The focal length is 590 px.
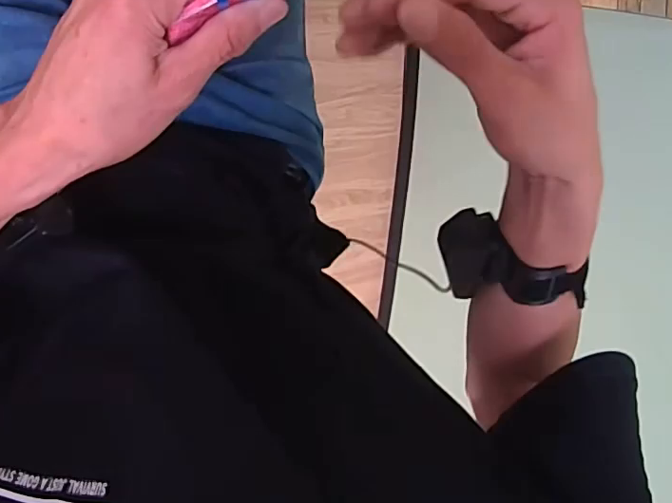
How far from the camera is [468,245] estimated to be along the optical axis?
0.360 meters

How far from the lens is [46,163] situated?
23.1cm

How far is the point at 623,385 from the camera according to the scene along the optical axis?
0.337m

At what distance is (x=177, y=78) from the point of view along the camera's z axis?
233mm

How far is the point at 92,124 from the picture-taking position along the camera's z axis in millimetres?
223

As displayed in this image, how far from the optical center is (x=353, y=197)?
1331 millimetres

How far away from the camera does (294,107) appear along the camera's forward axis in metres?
0.544

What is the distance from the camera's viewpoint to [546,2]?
21.9 centimetres

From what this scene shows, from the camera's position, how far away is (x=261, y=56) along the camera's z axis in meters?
0.543

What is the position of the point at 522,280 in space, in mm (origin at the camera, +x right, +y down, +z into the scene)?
(116, 21, 354)
